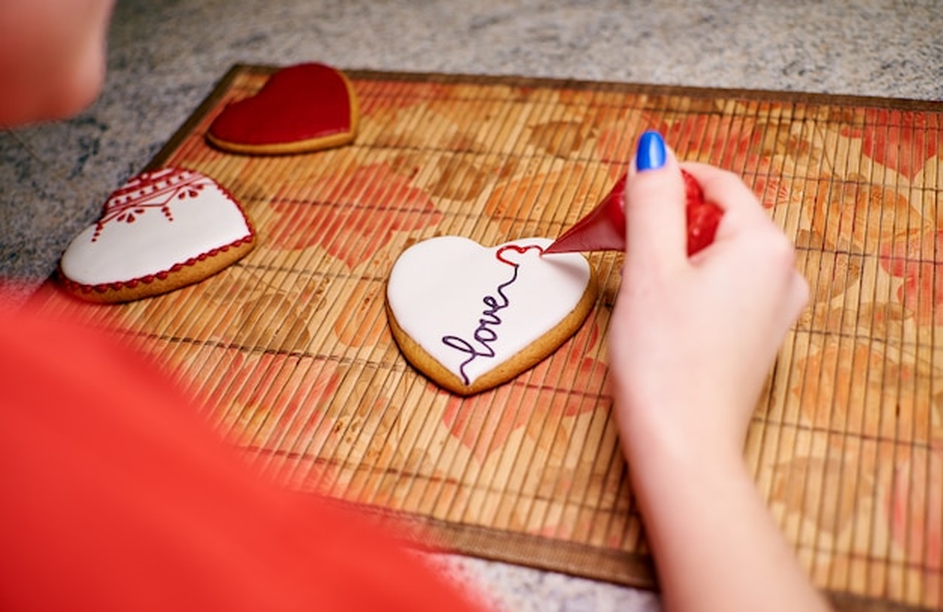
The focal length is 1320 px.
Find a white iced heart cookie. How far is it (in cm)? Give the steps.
Location: (485, 308)
Opposite edges: (390, 321), (595, 293)
Size in pixels = sqrt((595 - 390)^2 + (321 - 293)^2) = 207 px
True size: about 8.2 cm
Distance from the camera = focal length * true size / size in pixels = 1320 * 8.2 / 207 = 52.3 cm
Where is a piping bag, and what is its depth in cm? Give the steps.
Location: (613, 222)
Opposite edges: (544, 249), (722, 210)
Size in pixels = sqrt((722 - 544)^2 + (249 - 210)^2) = 182 px
True size: about 6.8 cm
Distance from the camera = focal length * true size / size in pixels = 1320 * 6.8 / 182 = 49.3 cm
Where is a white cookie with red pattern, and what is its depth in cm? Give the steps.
Location: (157, 238)
Opposite edges: (59, 276), (240, 205)
Size in pixels = sqrt((240 - 59)^2 + (276 - 205)^2) = 194 px
True size: about 8.5 cm
Distance from the camera = focal length * true size / size in pixels = 1320 * 8.5 / 194 = 57.8 cm
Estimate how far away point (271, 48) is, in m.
0.752
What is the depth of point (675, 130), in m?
0.610
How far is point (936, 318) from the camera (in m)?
0.505
